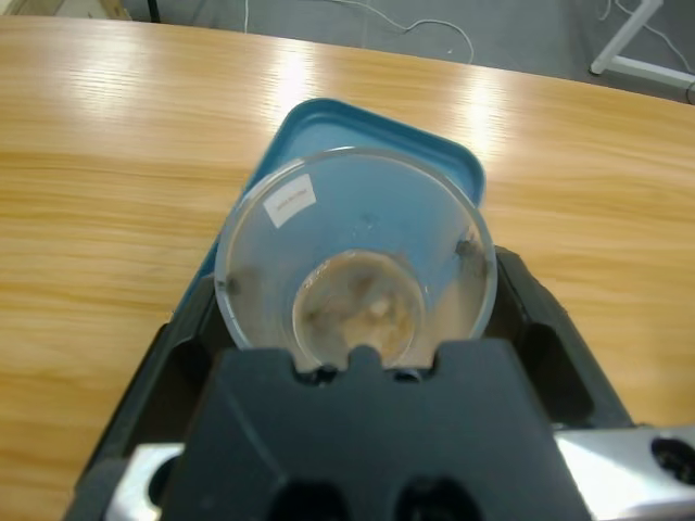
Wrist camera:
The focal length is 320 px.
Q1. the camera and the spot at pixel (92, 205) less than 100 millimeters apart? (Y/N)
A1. N

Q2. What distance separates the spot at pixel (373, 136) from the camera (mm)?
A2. 273

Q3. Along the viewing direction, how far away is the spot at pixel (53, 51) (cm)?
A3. 27.6

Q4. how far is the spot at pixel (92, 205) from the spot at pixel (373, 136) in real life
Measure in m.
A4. 0.222

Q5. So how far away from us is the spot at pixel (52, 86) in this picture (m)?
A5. 0.265

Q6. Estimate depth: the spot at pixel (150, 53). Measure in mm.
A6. 281

